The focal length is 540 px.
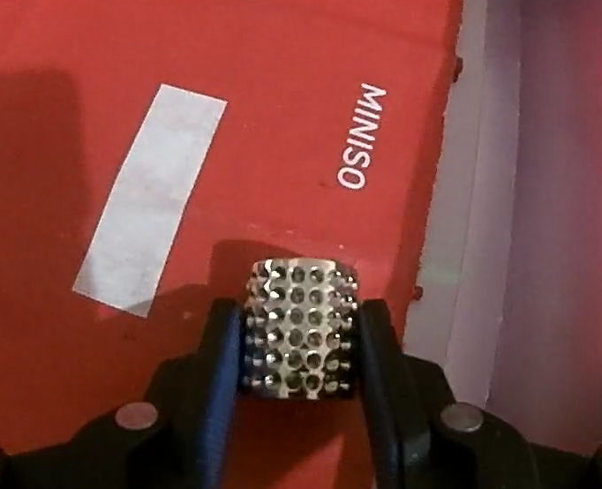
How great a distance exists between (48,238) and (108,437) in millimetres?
76

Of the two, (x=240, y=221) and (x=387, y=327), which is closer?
(x=387, y=327)

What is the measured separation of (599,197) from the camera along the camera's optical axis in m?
0.12

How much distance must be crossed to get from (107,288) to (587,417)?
4.51 inches

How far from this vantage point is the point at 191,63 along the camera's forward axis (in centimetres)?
15.3

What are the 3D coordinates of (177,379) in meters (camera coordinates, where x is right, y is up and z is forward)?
(-0.021, -0.023, 0.089)

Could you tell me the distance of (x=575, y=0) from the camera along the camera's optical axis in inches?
5.59

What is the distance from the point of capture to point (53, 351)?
0.403 ft

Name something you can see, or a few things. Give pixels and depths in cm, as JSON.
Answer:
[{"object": "silver studded block", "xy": [298, 335], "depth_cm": 10.9}]

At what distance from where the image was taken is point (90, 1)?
6.07 inches

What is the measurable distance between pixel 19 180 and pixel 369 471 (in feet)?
0.39

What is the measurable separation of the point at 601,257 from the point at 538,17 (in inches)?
4.03

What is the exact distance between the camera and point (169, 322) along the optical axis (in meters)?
0.13

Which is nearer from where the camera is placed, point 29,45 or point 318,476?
point 318,476

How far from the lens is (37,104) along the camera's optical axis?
141 mm

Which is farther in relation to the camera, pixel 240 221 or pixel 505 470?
pixel 240 221

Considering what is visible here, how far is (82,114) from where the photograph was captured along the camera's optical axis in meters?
0.14

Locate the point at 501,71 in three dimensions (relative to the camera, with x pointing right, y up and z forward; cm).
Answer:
(7.1, 5.9, 17.3)
